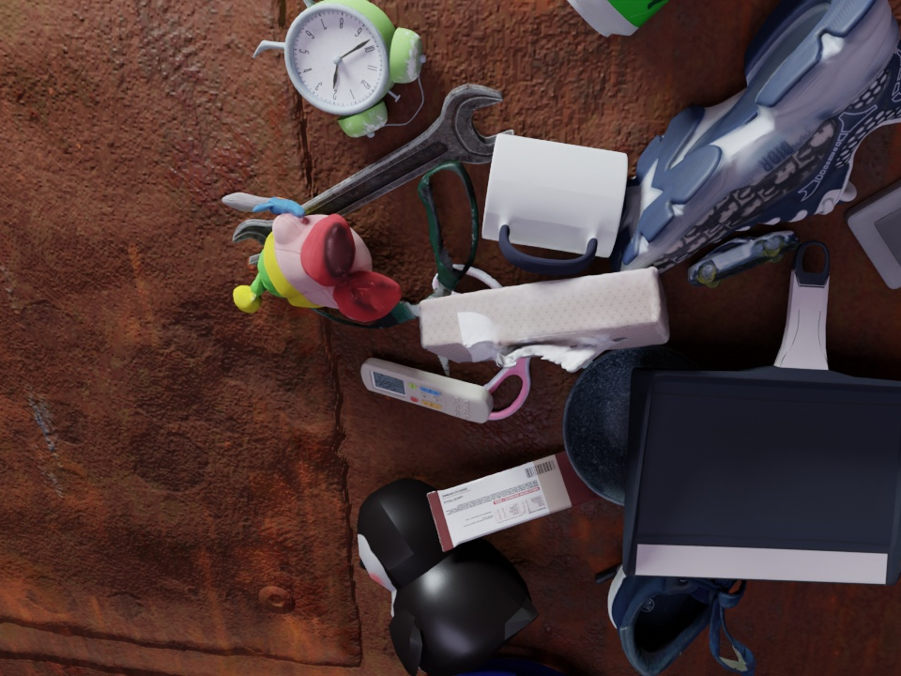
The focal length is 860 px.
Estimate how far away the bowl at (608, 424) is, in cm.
74.1
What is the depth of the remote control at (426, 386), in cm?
77.9
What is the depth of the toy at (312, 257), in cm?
69.2
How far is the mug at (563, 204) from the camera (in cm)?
63.8
